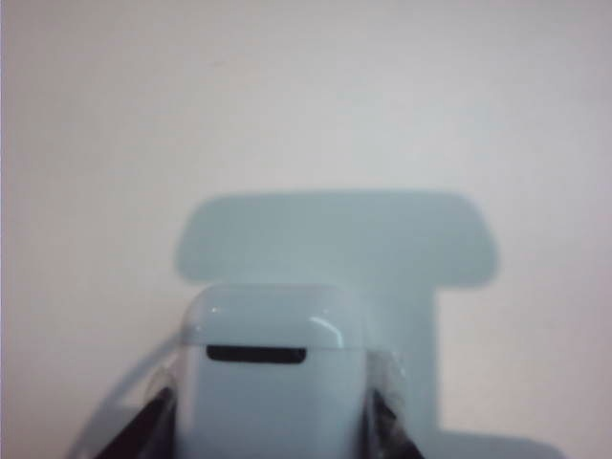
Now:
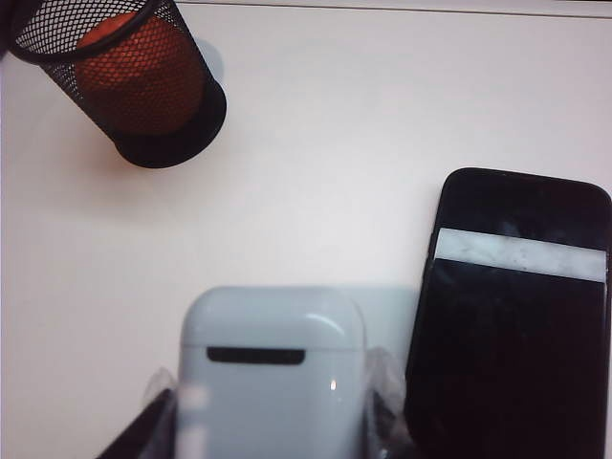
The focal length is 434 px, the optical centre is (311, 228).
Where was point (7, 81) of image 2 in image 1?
out of view
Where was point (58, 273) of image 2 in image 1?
out of view
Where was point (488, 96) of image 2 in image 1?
out of view
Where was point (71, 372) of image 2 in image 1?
out of view
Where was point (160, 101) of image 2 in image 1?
out of view
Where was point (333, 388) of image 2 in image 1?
moved
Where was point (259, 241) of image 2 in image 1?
out of view
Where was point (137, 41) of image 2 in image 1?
out of view
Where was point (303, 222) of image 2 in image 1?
out of view
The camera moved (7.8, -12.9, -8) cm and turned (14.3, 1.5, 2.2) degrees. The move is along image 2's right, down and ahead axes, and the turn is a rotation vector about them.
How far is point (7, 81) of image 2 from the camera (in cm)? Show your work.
In image 1: out of view, so can't triangulate
Estimated depth ~ 37.4 cm
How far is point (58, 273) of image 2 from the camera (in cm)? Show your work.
In image 1: out of view, so can't triangulate
Estimated depth ~ 27.9 cm
